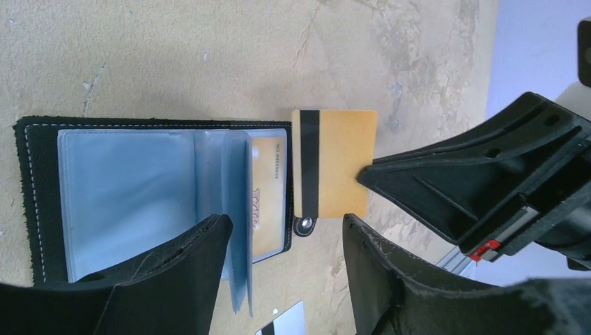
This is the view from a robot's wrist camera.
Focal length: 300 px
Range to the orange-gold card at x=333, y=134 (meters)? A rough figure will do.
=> The orange-gold card at x=333, y=134 sits about 0.19 meters away.
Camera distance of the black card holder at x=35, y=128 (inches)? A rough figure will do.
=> That's 5 inches.
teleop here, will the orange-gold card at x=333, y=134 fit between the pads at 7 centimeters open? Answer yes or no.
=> Yes.
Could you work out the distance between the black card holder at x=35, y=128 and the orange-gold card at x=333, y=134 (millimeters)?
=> Around 148 millimeters, point to point.
